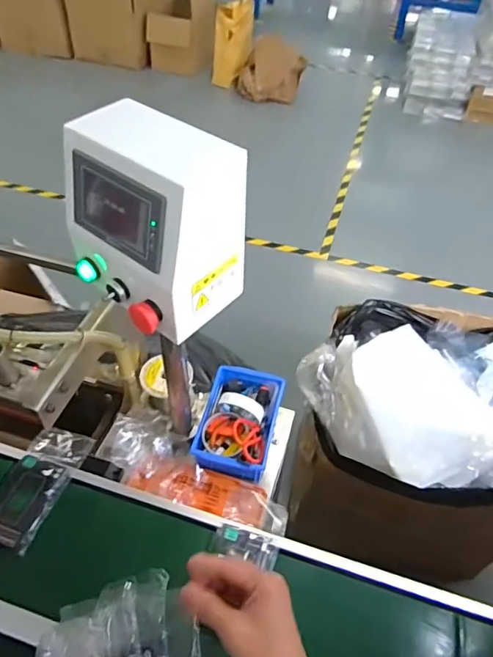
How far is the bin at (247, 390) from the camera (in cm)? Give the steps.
Endpoints: (253, 370), (223, 473)
Actual size ≈ 20.4 cm
Size in the image = √((253 − 223)² + (473 − 370)²) = 107 px
Focal length ≈ 490 px
Distance from the camera = focal length × actual size / size in the image = 490 × 20.4 / 107 = 93.4 cm
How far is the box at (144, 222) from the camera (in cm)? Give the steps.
Endpoints: (167, 114), (167, 339)
Actual size ≈ 26.0 cm
Size in the image = 339 − 114 = 225 px
Distance from the camera = focal length × actual size / size in the image = 490 × 26.0 / 225 = 56.6 cm
